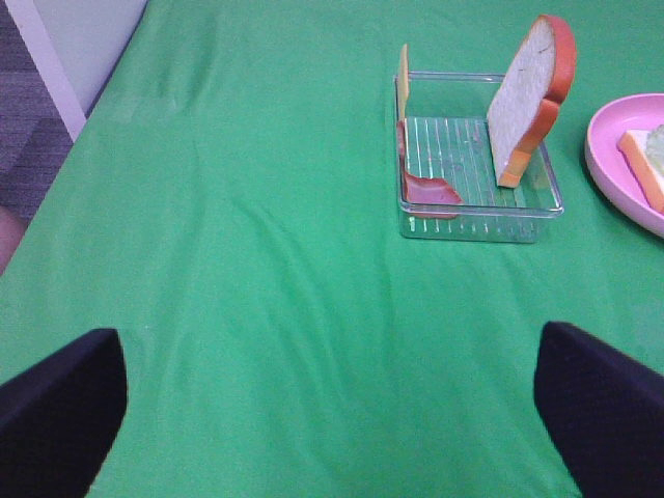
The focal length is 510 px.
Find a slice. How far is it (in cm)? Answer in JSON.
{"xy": [522, 114], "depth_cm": 46.0}
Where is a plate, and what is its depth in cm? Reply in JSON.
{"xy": [639, 111], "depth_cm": 55.1}
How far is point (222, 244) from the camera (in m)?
0.452
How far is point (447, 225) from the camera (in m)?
0.458
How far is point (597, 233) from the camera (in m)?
0.466
